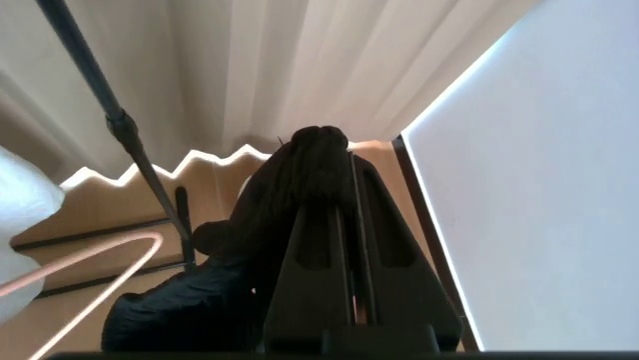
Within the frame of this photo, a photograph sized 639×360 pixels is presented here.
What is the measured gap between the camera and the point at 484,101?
1059 mm

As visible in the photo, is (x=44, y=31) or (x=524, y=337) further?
(x=524, y=337)

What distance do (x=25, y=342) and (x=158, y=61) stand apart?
0.921 m

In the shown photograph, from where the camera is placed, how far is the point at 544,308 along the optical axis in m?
0.966

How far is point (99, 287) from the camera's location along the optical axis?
1048 millimetres

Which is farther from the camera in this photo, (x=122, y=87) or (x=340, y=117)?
(x=340, y=117)

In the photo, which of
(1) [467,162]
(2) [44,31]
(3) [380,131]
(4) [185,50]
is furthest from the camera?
(3) [380,131]

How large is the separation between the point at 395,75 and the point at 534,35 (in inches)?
14.82

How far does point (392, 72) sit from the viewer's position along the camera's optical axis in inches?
39.45

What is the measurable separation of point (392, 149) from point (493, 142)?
0.577 meters

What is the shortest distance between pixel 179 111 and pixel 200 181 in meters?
0.364

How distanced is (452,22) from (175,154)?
98.6 cm

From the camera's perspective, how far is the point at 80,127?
0.835m

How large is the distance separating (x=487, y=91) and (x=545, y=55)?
7.95 inches

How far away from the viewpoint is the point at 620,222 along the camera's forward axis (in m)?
0.752

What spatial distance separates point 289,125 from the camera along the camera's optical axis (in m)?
1.183

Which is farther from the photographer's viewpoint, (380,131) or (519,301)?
(380,131)

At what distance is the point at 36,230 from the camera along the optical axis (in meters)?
1.052

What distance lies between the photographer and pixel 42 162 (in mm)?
941

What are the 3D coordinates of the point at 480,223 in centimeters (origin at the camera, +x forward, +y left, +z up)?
(115.7, -57.4, -15.6)

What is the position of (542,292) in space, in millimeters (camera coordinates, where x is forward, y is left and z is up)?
(965, -666, -336)

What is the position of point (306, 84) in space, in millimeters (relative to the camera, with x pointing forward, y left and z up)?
(961, 38, 279)

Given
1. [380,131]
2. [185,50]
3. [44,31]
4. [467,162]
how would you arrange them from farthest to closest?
[380,131] → [467,162] → [185,50] → [44,31]
